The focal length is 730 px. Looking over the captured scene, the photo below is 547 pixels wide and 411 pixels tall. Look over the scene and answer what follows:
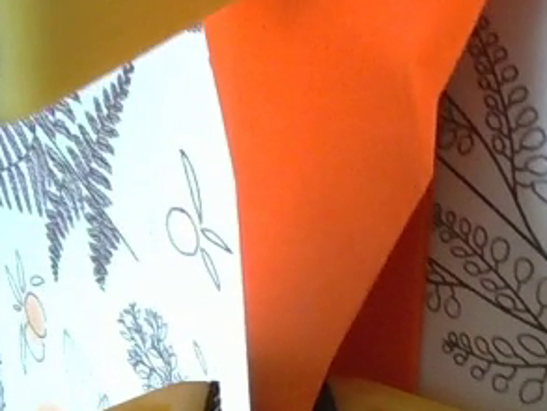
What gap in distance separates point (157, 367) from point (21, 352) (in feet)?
0.202

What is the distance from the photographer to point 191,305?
123mm

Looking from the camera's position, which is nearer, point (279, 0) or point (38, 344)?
point (279, 0)

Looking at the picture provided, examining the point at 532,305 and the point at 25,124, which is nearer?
the point at 532,305

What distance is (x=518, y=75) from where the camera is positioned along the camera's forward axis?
0.072m

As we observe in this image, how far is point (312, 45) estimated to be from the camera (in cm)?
8.4

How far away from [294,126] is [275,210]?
0.011m

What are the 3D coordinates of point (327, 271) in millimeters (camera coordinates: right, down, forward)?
(6, 8, 88)

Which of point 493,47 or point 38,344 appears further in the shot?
point 38,344

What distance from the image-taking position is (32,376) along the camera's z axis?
179 millimetres

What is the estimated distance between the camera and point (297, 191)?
0.090m

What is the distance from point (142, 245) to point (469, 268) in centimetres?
6.6

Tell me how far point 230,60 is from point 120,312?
66 millimetres

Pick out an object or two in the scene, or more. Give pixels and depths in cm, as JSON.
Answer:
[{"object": "paper", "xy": [366, 60], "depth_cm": 7.9}]

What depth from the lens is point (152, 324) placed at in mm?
133

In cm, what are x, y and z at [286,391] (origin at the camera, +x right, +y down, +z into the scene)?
(0.2, 2.3, 9.2)

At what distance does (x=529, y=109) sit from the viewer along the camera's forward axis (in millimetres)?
72

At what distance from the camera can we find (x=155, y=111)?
0.388 ft
